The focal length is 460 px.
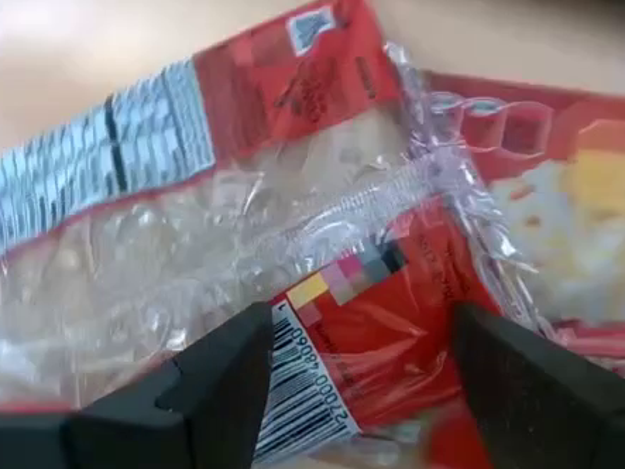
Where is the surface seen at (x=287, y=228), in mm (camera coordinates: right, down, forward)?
(-7, -2, 120)

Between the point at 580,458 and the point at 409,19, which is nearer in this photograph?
the point at 580,458

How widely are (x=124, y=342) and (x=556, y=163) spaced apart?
0.122 m

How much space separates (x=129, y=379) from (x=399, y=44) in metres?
0.115

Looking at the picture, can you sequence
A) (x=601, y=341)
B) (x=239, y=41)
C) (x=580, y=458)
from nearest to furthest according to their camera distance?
1. (x=580, y=458)
2. (x=601, y=341)
3. (x=239, y=41)

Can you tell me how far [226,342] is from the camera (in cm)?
8.3

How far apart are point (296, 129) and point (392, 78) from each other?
0.093 feet

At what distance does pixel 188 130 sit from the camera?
0.421 feet

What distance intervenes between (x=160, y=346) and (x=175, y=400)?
6.3cm

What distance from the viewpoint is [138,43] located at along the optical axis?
13.9 centimetres

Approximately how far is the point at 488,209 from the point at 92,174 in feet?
0.355

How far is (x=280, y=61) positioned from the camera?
0.126 m

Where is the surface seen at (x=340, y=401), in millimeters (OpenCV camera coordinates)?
(7, 40, 109)

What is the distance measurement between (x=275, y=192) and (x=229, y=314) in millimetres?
34

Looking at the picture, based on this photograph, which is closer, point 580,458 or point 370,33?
point 580,458

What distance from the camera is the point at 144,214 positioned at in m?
0.128

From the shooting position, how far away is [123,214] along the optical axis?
129mm

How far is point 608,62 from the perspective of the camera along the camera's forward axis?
113 mm

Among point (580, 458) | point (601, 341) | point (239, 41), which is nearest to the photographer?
point (580, 458)

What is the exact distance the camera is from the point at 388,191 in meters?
0.115

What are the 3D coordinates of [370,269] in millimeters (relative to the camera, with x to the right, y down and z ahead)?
(14, 8, 110)

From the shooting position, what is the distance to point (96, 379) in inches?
4.91
